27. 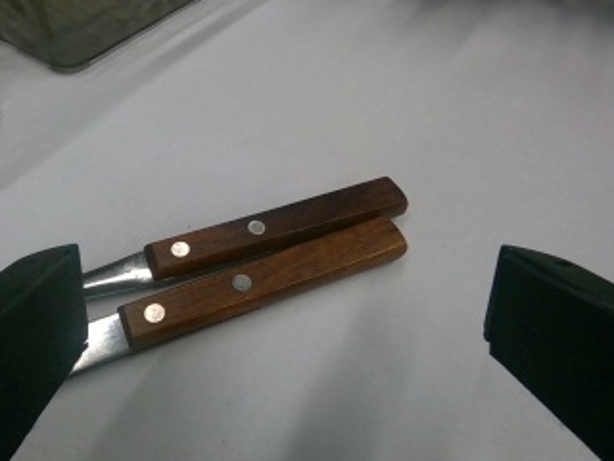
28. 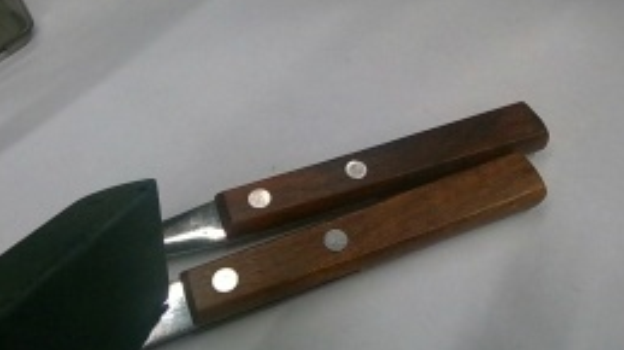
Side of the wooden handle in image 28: right.
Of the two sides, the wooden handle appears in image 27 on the left.
